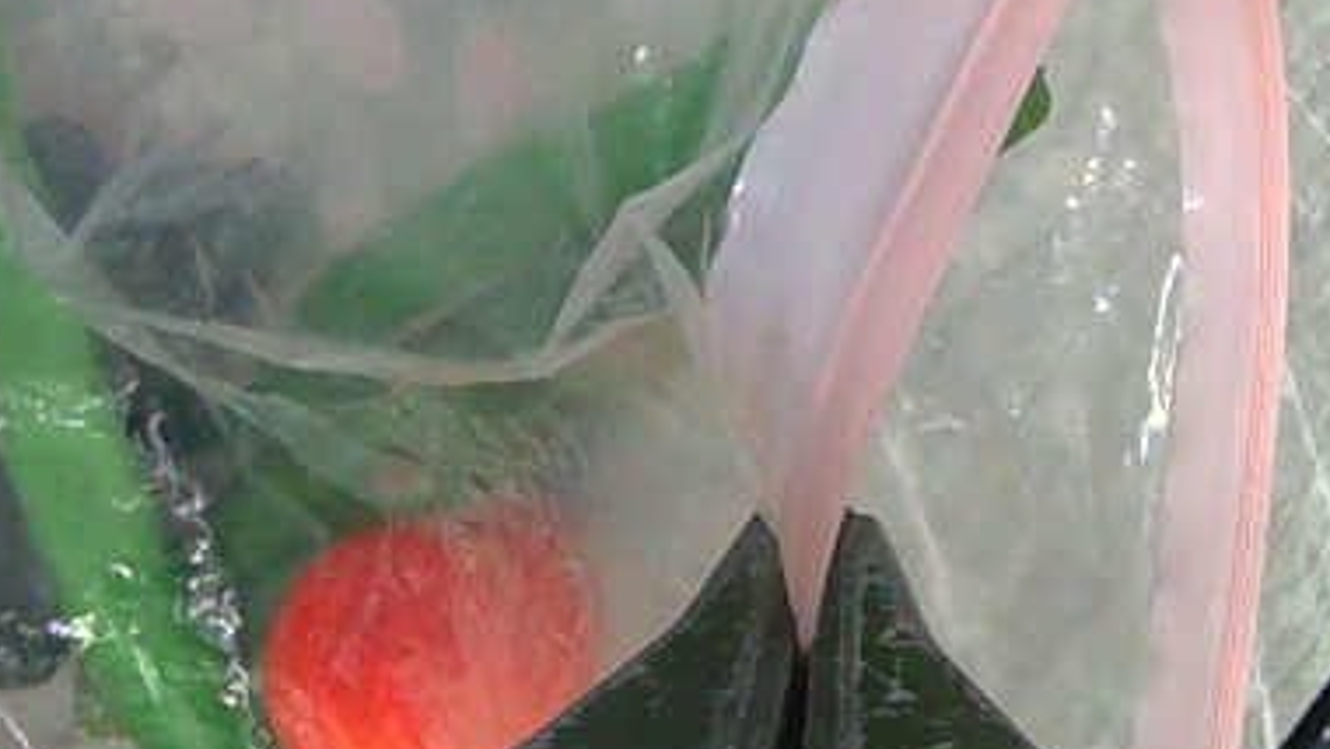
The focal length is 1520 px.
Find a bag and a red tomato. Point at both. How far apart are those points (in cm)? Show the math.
Bag: at (190, 229), depth ≈ 32.8 cm
Red tomato: at (435, 617), depth ≈ 26.7 cm
Offset across the image ≈ 10.3 cm
Depth offset = 32.8 - 26.7 = 6.1 cm
Total distance = √(offset across the image² + depth offset²) = √(10.3² + 6.1²) = 12.0 cm
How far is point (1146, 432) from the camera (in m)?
0.43
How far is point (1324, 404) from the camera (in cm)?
45.5
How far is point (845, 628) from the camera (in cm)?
10.7
